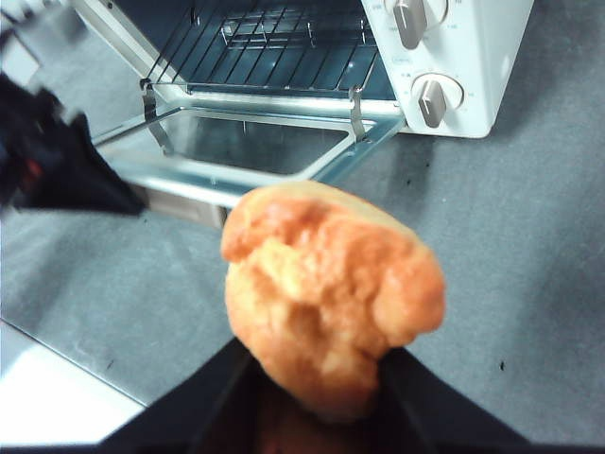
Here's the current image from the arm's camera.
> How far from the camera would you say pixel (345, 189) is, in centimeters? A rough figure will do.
around 40 cm
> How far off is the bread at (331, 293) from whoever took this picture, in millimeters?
around 86 mm
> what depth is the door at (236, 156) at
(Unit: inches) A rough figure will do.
around 19 in
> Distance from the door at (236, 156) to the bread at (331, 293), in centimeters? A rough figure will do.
around 41 cm
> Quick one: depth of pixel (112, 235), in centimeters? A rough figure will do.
around 50 cm
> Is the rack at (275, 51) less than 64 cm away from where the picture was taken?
yes
